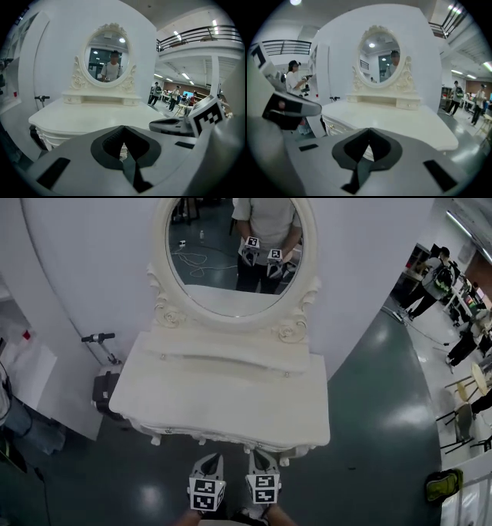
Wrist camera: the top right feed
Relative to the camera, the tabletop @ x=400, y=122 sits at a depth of 247 mm.
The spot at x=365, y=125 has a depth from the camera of 244 mm.
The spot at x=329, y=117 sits 333 mm from the camera.
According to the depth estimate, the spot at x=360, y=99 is 627 mm from the camera.
